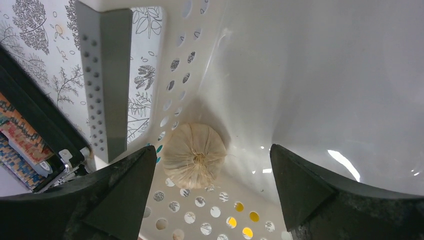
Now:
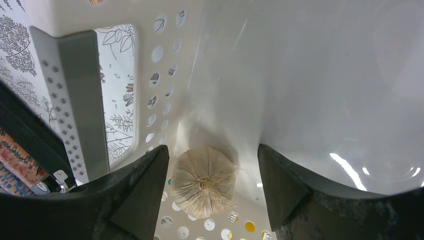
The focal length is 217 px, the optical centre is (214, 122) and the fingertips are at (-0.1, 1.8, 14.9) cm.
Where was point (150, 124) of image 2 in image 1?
[166, 109]
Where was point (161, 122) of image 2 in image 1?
[176, 108]
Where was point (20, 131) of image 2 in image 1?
[28, 108]
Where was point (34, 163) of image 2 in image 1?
[40, 141]
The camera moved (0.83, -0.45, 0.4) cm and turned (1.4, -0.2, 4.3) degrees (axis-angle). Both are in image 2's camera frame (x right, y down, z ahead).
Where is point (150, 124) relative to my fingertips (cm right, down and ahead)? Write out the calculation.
In image 1: (166, 109)
Lens distortion: small
With the camera's turn undone = (166, 109) rotated by (-1.4, 0.2, -4.3) degrees = (166, 118)
Shift in x = 166 - 150 = 16 px
Pixels from centre = 166 - 214 = -48 px
Depth = (focal length * move right - pixels from centre * move ahead) / shift = (217 * 0.83 - (-48) * 0.4) / 16 = (180.11 - (-19.2)) / 16 = 199.31 / 16 = 12.5 cm
Right of the camera = (x - centre x) * depth / focal length = (150 - 214) * 12.5 / 217 = -3.7 cm
Down from the camera = (y - centre y) * depth / focal length = (124 - 122) * 12.5 / 217 = 0.1 cm
Offset = (right, down, depth) - fingertips = (-3.7, 0.1, 12.5) - (-0.1, 1.8, 14.9) = (-3.6, -1.7, -2.4) cm
Between the fingers? no
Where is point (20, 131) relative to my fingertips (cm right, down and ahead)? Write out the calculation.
In image 1: (28, 108)
Lens distortion: small
With the camera's turn undone = (28, 108) rotated by (-1.4, 0.2, -4.3) degrees = (29, 127)
Shift in x = 29 - 20 = 9 px, too small to triangulate
Depth: about 26.3 cm
Right of the camera: about -23.9 cm
Down from the camera: about 1.1 cm
Offset = (right, down, depth) - fingertips = (-23.9, 1.1, 26.3) - (-0.1, 1.8, 14.9) = (-23.8, -0.7, 11.4) cm
Between the fingers? no
